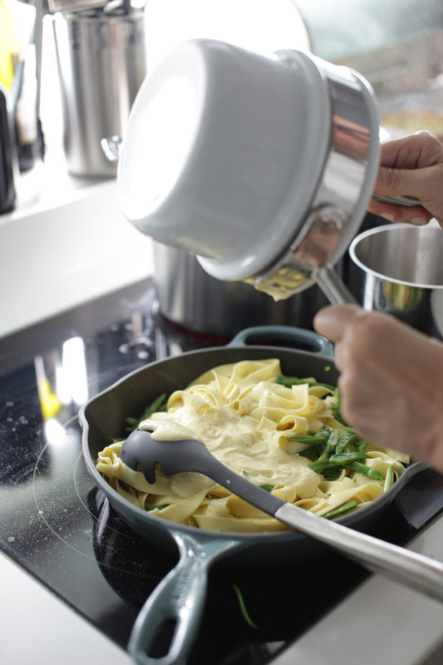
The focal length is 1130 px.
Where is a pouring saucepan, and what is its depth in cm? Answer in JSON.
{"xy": [252, 164], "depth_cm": 73.6}
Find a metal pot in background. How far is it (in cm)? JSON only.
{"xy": [222, 299], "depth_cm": 118.6}
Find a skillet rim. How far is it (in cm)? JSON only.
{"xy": [211, 534], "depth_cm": 80.6}
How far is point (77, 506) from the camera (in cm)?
94.8
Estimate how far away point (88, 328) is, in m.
1.264
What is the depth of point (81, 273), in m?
1.393
